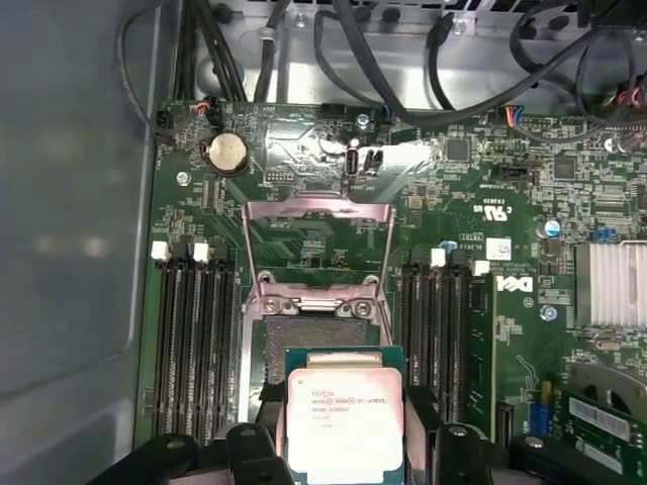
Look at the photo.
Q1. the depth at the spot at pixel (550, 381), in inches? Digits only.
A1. 8.1

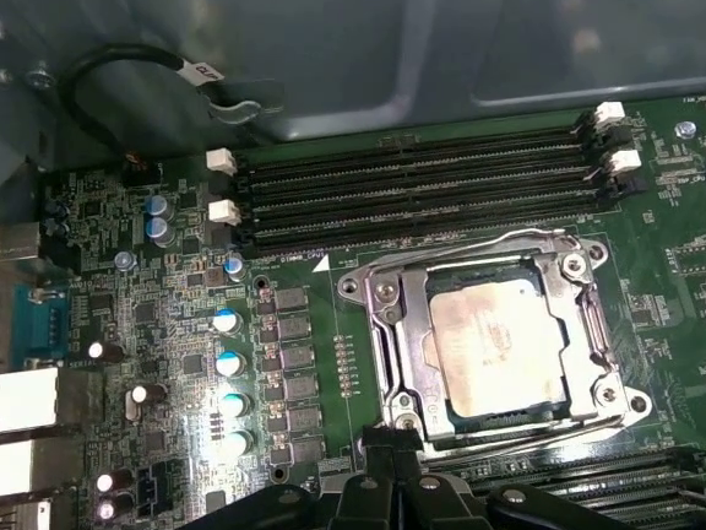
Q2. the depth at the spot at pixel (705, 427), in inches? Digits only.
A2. 6.6

